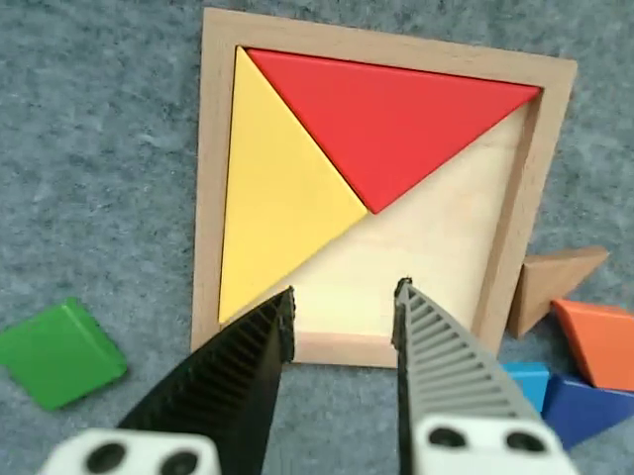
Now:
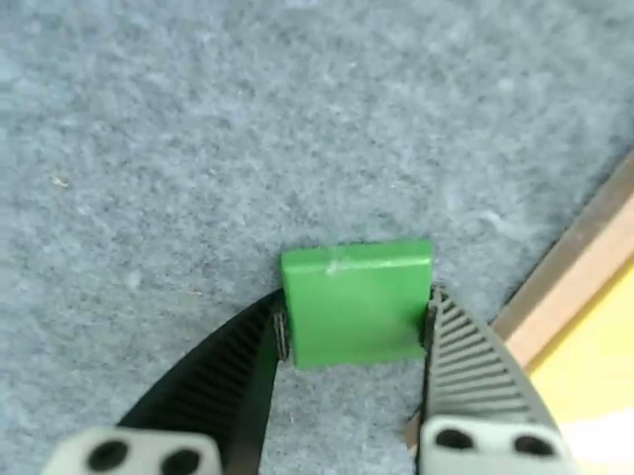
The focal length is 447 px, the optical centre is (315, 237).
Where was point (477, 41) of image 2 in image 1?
[77, 29]
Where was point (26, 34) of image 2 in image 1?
out of view
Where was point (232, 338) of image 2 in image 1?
on the gripper
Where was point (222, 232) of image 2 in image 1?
out of view
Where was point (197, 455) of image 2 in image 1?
on the gripper
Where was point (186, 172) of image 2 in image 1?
out of view
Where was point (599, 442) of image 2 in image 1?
[340, 300]
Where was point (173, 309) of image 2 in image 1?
out of view
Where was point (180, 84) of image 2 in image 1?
out of view
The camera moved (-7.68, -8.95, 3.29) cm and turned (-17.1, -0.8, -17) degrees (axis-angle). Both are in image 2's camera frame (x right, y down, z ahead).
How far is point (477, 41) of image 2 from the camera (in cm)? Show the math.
Match in image 1: (77, 29)
Lens distortion: small
Corrected for the turn = (77, 29) rotated by (17.1, 0.8, 17) degrees = (138, -245)
Disparity in x = 138 - 477 = -339 px
Pixels from centre = 138 - 315 = -177 px
Depth = (focal length × move right - pixels from centre × move ahead) / disparity = (447 × (-7.68) - (-177) × 3.29) / (-339) = (-3432.96 - (-582.33)) / (-339) = -2850.63 / (-339) = 8.4 cm
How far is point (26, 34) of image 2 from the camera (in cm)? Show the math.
Match in image 1: out of view, so can't triangulate
Depth by eye ≈ 8.9 cm
